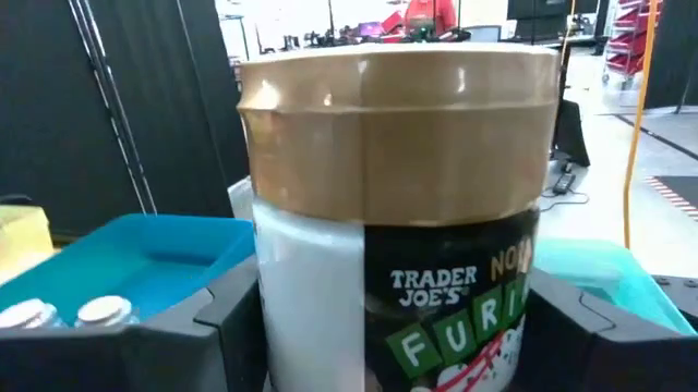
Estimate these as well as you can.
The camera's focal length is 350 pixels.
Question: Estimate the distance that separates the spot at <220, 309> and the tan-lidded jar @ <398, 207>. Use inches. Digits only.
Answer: 1.5

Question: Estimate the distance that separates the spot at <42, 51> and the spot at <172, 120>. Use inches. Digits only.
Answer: 20.0

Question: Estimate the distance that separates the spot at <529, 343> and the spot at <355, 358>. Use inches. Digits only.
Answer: 1.6

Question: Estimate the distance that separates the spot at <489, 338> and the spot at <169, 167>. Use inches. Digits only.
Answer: 67.0

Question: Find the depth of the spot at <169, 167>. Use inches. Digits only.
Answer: 60.8

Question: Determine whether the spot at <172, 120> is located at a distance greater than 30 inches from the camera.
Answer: yes

